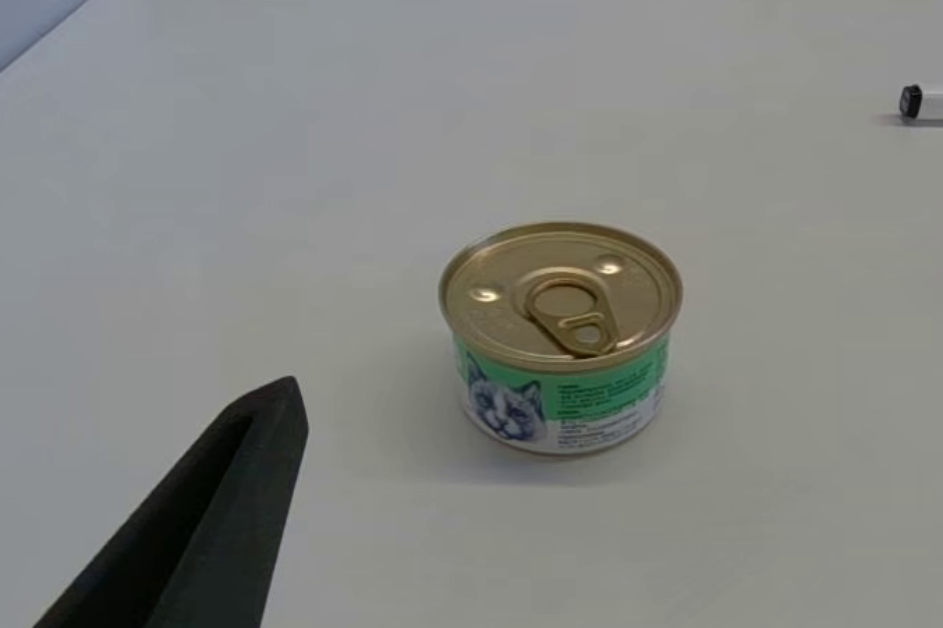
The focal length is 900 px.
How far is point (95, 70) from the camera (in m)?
0.441
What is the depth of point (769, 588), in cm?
21.4
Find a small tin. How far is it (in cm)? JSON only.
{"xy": [559, 291], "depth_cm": 24.6}
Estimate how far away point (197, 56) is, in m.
0.453
